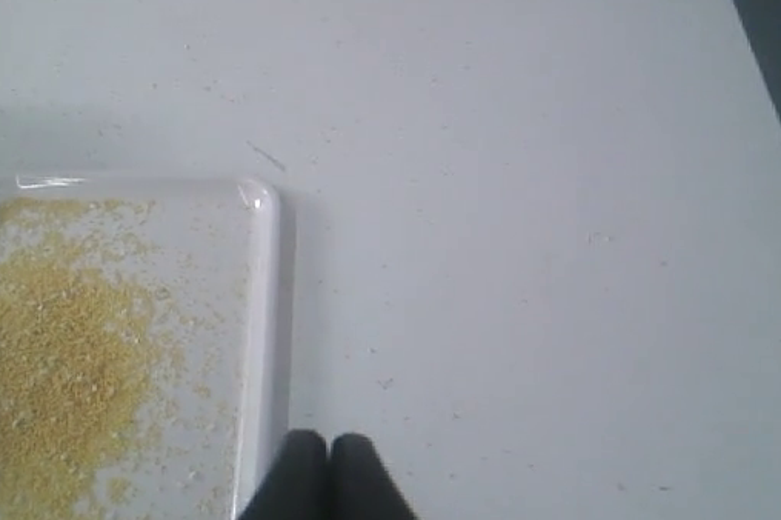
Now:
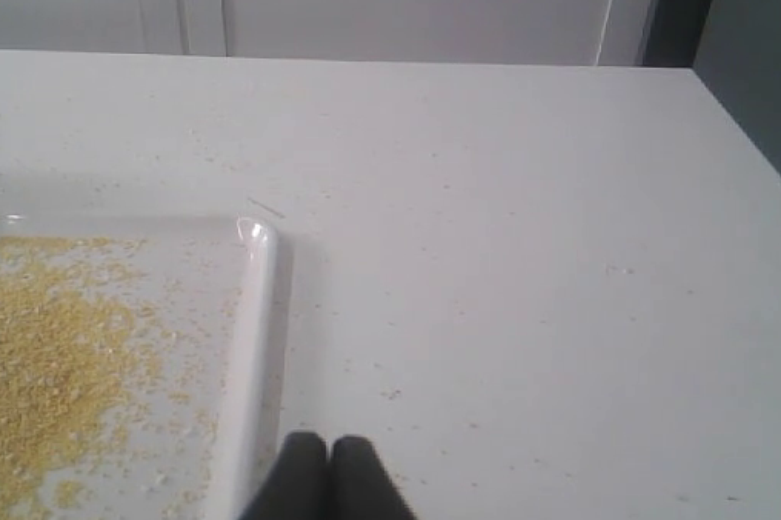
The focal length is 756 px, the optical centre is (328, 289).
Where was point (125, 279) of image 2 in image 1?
[140, 252]
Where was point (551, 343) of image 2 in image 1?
[529, 327]
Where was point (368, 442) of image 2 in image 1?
[367, 439]
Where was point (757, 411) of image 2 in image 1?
[699, 402]
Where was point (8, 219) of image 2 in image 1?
[19, 179]
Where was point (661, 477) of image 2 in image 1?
[608, 470]
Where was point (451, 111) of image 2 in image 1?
[453, 14]
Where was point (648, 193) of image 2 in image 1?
[641, 135]
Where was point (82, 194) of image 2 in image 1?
[85, 140]
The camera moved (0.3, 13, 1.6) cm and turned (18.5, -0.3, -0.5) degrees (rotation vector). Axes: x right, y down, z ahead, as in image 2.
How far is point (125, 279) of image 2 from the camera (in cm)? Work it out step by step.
In image 1: (140, 252)
Lens distortion: small
Corrected for the turn = (140, 252) rotated by (-18.5, 0.3, 0.5) degrees = (137, 500)
Shift in y = 500 - 279 = 221 px
Pixels from centre = 500 - 289 = 211 px
Depth = (focal length * move down - pixels from centre * move ahead) / shift = (756 * 13 - 211 * 1.6) / 221 = (9828 - 337.6) / 221 = 9490.4 / 221 = 42.9 cm
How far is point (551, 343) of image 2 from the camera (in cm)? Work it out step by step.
In image 1: (529, 327)
Lens distortion: small
Corrected for the turn = (529, 327) rotated by (-18.5, 0.3, 0.5) degrees = (547, 587)
Shift in y = 587 - 343 = 244 px
Pixels from centre = 587 - 289 = 298 px
Depth = (focal length * move down - pixels from centre * move ahead) / shift = (756 * 13 - 298 * 1.6) / 244 = (9828 - 476.8) / 244 = 9351.2 / 244 = 38.3 cm
